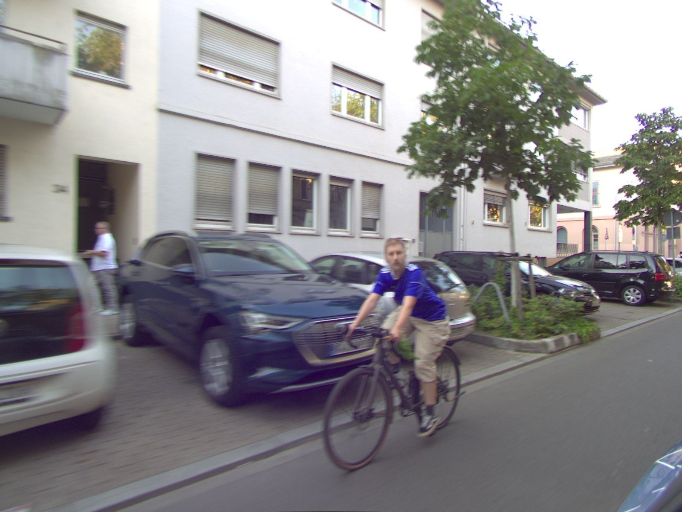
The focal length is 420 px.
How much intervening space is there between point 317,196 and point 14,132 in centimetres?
709

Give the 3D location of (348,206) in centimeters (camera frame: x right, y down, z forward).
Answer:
(22, -148, 1316)

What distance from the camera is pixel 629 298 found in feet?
43.6

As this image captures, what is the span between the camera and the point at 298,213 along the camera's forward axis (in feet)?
50.5

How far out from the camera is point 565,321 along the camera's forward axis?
7.76 m

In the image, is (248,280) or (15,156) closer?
(248,280)

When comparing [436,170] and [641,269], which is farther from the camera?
[641,269]

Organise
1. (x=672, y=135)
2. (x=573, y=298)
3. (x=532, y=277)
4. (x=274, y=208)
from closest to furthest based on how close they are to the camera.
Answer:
(x=573, y=298) → (x=532, y=277) → (x=274, y=208) → (x=672, y=135)

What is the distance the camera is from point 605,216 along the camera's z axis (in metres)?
36.1

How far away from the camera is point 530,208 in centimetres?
2385

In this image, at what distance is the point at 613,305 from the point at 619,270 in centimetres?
187

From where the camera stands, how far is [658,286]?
41.9 ft

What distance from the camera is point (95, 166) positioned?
1087cm

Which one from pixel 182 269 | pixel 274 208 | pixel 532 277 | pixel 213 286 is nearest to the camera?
pixel 213 286

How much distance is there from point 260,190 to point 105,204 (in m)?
4.08

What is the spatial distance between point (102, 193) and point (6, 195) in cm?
363

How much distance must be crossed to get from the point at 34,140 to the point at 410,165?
22.6 ft

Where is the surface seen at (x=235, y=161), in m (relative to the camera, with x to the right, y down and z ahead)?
(-2.61, -2.27, 10.41)

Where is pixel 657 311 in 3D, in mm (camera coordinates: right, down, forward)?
(8357, 1398, 11451)

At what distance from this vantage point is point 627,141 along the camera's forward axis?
17004 mm

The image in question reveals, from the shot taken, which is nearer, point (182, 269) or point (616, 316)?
point (182, 269)

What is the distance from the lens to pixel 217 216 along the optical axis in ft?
33.5

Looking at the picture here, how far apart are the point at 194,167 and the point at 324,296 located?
22.6 ft
